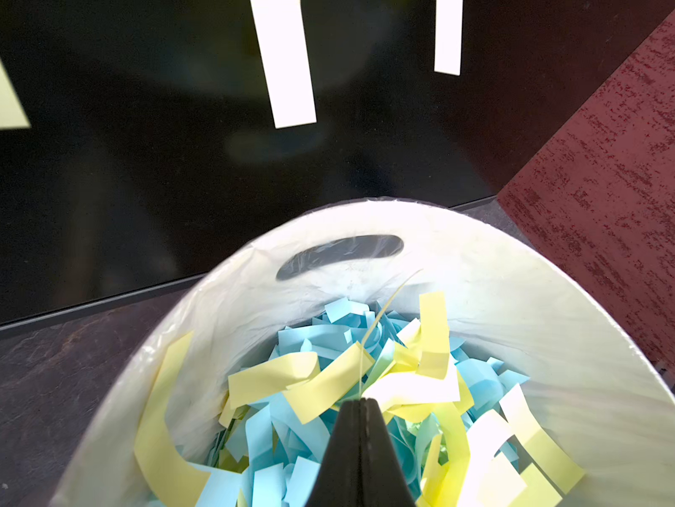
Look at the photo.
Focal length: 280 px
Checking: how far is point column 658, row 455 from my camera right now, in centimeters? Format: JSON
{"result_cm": 14.1}

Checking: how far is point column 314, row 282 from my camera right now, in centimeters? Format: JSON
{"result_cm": 20.6}

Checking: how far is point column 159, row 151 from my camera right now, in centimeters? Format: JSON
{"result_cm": 13.8}

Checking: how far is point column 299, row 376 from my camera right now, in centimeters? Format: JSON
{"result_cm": 20.1}

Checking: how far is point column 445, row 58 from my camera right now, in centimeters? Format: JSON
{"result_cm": 15.9}

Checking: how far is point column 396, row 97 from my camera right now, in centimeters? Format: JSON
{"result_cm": 17.0}

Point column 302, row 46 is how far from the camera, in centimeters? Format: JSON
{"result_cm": 11.7}

